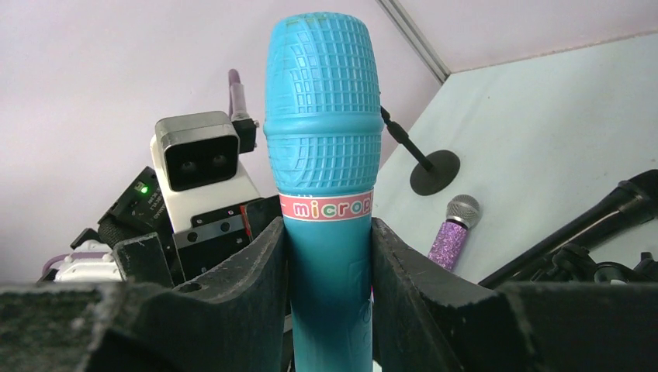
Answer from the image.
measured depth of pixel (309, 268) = 0.122 metres
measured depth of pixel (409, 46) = 0.911 metres
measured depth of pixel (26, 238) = 0.624 metres
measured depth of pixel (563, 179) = 0.471 metres
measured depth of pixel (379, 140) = 0.122 metres
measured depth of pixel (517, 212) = 0.492 metres
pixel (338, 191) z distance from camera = 0.115 metres
